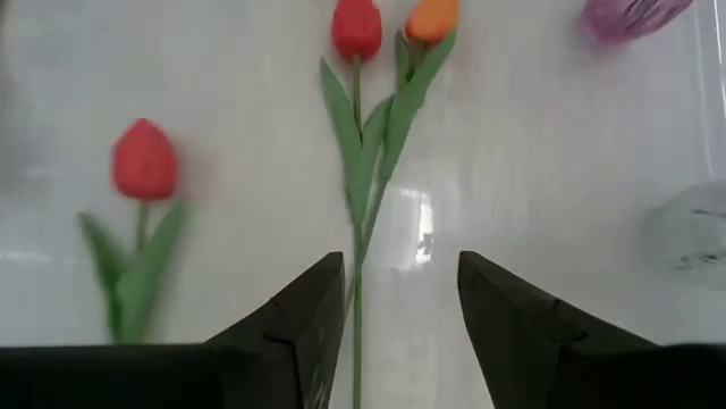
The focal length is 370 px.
[request] From the camera's view, which side of the gripper is the leaf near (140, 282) on, right or left?
(A) right (B) left
[reply] (B) left
[request] If the leaf slid straight away from the gripper, which way would it move across this image, left or right?
(A) right (B) left
[reply] (B) left
